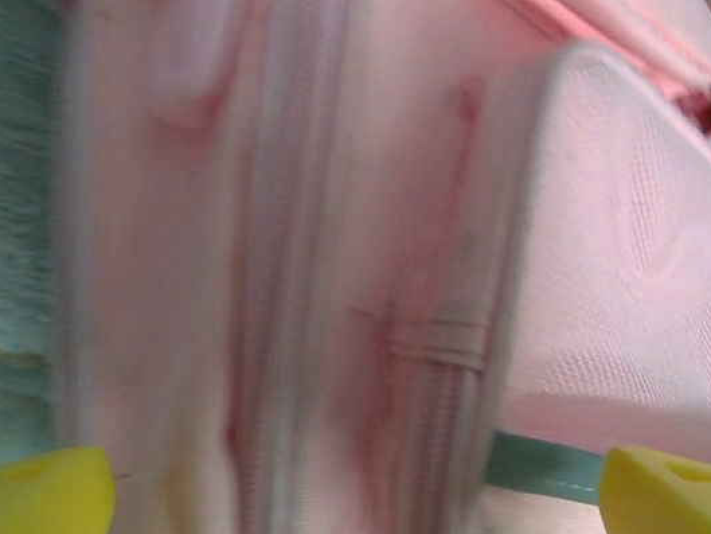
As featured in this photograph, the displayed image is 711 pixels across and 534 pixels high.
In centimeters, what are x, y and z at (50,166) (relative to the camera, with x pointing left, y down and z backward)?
(9.0, -3.0, -15.4)

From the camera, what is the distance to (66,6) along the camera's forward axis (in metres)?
0.156

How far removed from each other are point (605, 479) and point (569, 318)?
0.031 m

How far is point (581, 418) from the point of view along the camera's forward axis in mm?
110

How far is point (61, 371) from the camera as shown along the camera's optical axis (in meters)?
0.154

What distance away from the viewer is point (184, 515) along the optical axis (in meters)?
0.104

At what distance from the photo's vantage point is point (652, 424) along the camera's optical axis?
5.08 inches

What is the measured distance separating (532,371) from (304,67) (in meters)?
0.071

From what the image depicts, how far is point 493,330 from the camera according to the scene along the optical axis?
9.6 cm

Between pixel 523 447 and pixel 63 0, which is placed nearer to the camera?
pixel 523 447

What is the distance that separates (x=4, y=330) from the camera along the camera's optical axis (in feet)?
0.481

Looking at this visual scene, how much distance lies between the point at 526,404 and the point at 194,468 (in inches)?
2.58

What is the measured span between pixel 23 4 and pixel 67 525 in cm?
14.3

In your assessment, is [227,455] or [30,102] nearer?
[227,455]

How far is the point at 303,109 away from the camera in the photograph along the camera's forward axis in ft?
0.321

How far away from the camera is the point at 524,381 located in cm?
9.9

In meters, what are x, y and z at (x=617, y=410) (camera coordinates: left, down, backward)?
(-0.059, 0.033, -0.119)

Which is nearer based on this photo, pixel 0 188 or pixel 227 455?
pixel 227 455

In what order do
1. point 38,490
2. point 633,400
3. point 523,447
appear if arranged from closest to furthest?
1. point 38,490
2. point 523,447
3. point 633,400

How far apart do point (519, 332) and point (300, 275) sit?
0.042 m

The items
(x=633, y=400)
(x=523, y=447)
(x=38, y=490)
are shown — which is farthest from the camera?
(x=633, y=400)

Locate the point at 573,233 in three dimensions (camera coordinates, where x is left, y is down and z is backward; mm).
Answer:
(-44, -7, -107)
